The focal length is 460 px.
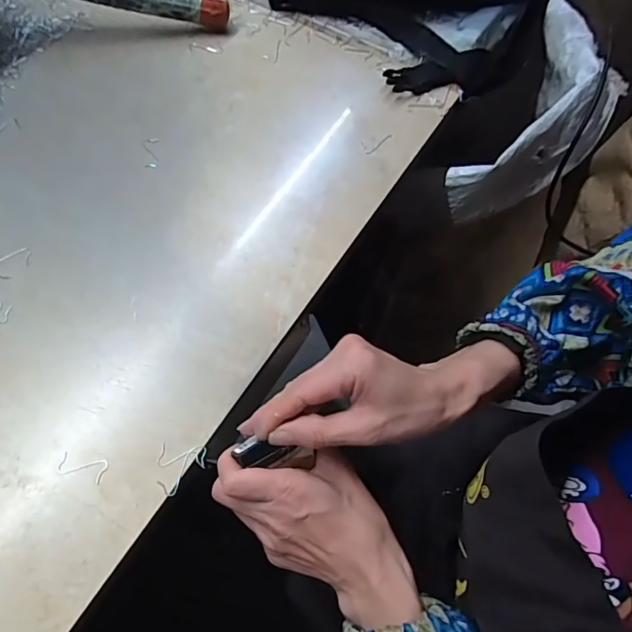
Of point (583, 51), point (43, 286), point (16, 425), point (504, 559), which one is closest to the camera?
point (504, 559)

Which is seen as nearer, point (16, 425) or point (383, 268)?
point (16, 425)

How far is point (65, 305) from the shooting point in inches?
14.53

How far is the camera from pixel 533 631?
24.5cm

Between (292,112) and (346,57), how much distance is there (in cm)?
9.2

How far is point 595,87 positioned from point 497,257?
0.761 feet

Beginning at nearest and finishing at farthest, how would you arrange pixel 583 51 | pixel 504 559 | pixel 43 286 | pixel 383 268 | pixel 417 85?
pixel 504 559 < pixel 43 286 < pixel 417 85 < pixel 583 51 < pixel 383 268

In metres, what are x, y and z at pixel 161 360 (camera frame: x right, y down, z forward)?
(-0.124, 0.036, 0.354)

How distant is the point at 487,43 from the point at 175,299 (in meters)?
0.433

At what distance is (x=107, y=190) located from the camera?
0.423 meters

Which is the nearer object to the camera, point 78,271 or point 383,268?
point 78,271

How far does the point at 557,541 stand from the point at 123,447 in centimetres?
27.6

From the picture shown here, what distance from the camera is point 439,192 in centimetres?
57.3

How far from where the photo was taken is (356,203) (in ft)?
1.463

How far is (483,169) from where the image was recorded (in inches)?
20.94

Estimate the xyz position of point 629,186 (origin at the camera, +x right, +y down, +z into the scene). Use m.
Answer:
(0.561, -0.225, 0.959)

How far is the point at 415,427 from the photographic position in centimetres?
29.0

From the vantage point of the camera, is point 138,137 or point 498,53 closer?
point 138,137

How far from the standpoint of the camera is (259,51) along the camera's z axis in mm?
526

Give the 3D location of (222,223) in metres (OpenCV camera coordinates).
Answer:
(-0.085, -0.080, 0.419)

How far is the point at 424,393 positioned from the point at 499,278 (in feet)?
1.741

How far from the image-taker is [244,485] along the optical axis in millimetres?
279

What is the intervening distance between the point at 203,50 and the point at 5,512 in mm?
478
